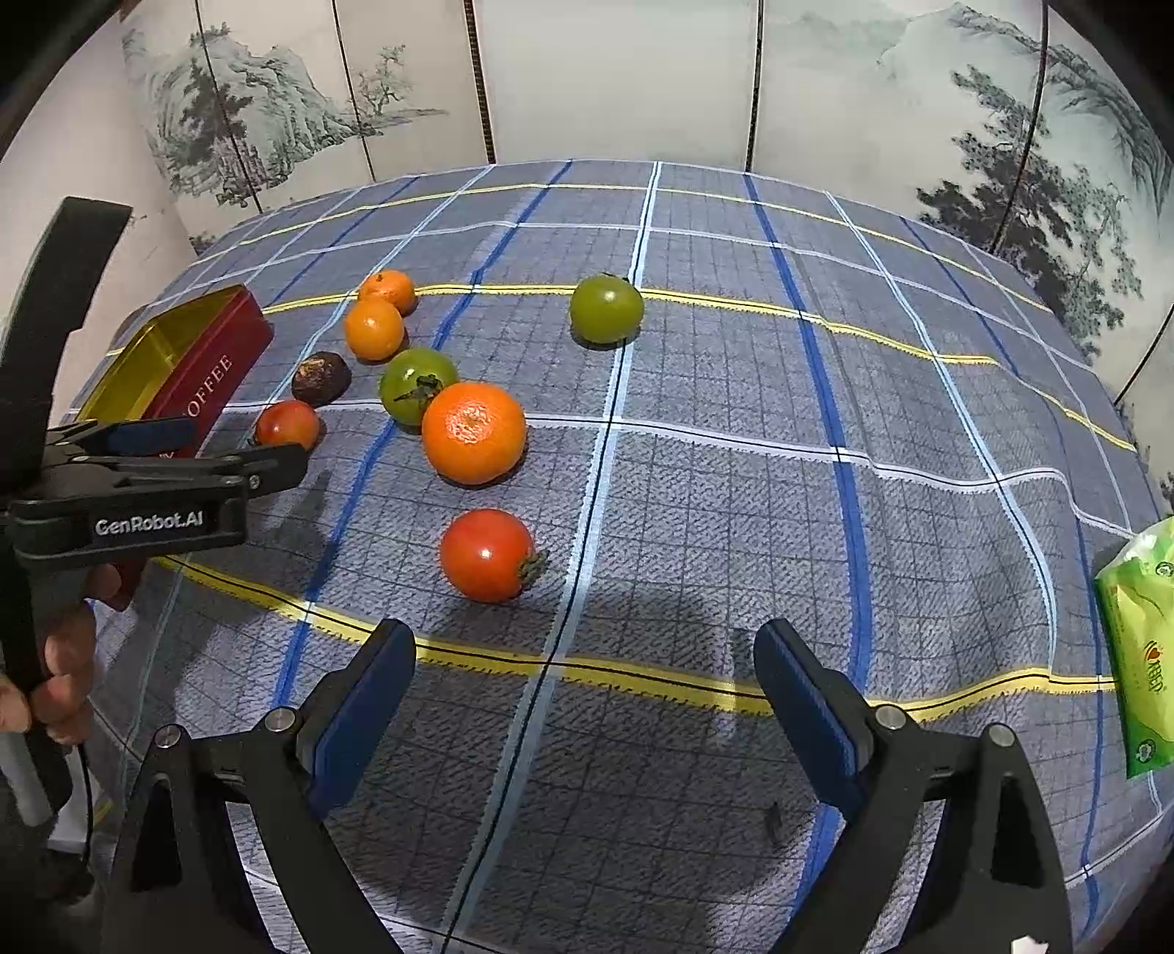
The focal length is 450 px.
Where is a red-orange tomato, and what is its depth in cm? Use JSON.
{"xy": [491, 561], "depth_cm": 13.9}
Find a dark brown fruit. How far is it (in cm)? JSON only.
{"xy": [320, 382], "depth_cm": 20.8}
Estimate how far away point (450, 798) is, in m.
0.116
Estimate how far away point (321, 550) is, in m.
0.168
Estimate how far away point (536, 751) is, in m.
0.125
